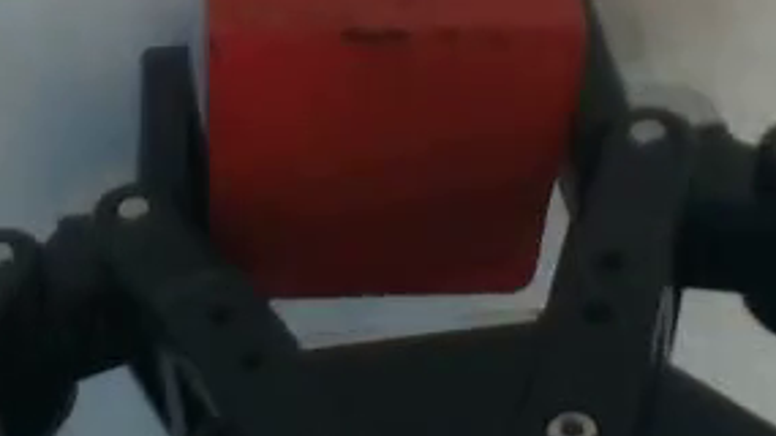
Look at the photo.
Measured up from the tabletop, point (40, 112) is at 0.0 centimetres.
